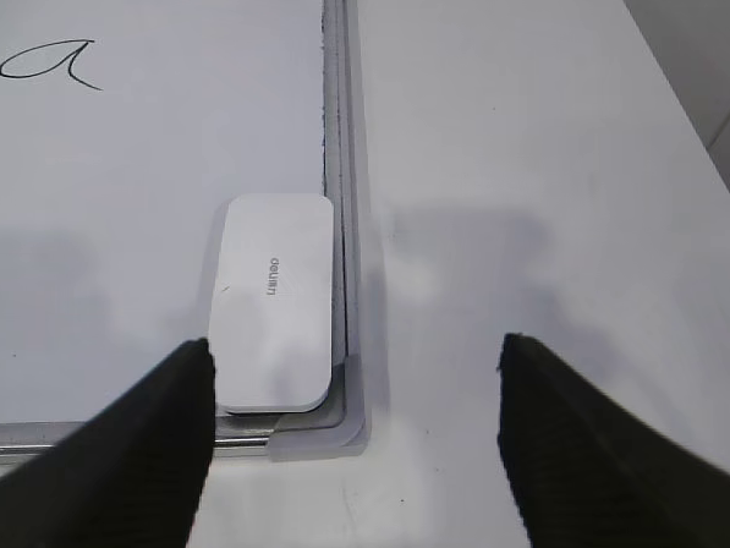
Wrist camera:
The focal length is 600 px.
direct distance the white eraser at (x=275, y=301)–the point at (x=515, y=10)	37.1 cm
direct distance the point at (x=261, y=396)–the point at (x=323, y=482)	5.4 cm
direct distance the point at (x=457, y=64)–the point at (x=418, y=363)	26.5 cm
